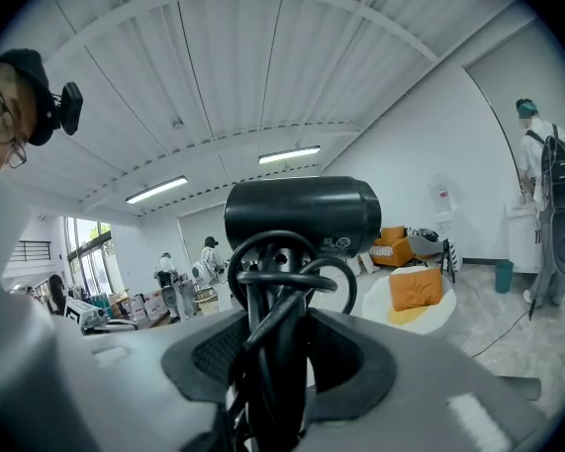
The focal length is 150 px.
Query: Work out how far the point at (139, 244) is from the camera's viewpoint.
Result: About 3.42 m.
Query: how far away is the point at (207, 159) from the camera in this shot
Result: About 2.55 m.
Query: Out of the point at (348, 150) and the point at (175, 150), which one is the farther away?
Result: The point at (348, 150).
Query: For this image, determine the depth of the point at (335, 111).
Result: About 2.18 m.
